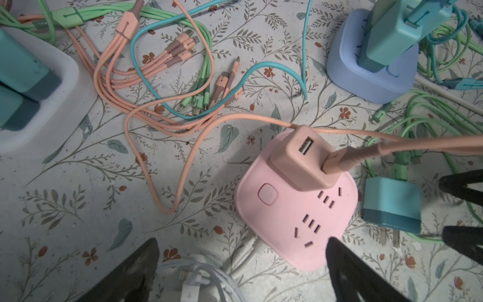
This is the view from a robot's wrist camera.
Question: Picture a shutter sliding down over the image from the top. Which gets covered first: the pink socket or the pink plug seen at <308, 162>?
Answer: the pink plug

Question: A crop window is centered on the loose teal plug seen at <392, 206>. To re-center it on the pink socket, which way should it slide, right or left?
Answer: left

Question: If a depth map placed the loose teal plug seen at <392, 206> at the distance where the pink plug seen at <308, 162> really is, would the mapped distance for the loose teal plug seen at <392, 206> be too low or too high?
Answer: too low

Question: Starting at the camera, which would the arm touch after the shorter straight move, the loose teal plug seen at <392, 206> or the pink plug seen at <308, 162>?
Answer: the pink plug

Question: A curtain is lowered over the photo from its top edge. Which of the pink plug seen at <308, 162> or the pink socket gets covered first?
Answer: the pink plug

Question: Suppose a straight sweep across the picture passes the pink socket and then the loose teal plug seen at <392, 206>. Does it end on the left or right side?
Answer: right

